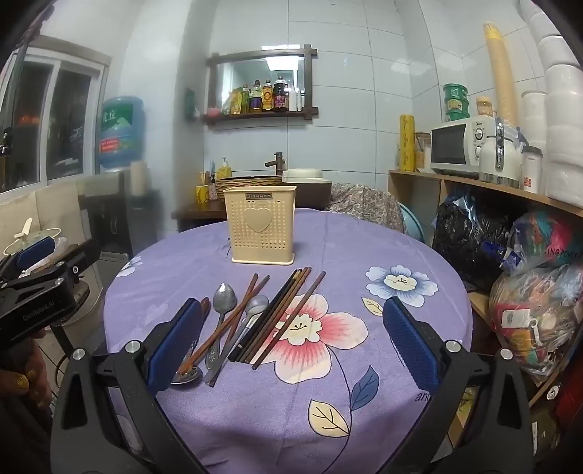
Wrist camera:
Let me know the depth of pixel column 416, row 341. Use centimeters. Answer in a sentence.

Pixel column 416, row 341 has a depth from the camera of 7.0 centimeters.

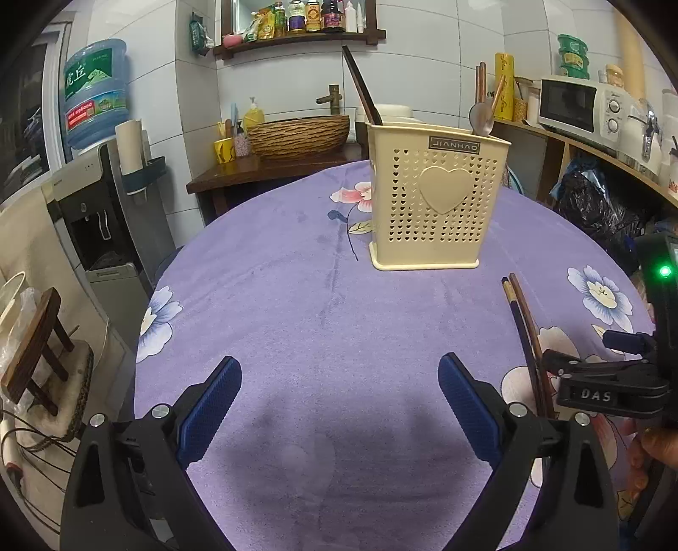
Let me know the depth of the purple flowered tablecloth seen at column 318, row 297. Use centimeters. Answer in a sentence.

The purple flowered tablecloth seen at column 318, row 297 has a depth from the camera of 25.3 centimeters.

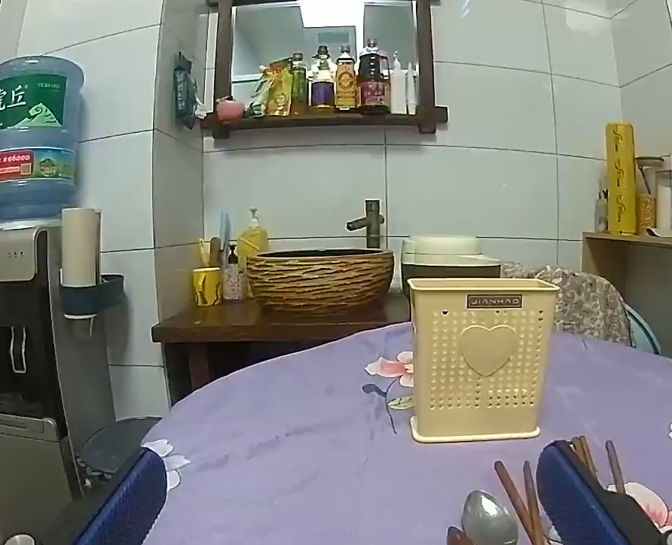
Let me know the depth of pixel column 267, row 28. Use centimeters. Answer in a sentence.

Pixel column 267, row 28 has a depth from the camera of 140.8 centimeters.

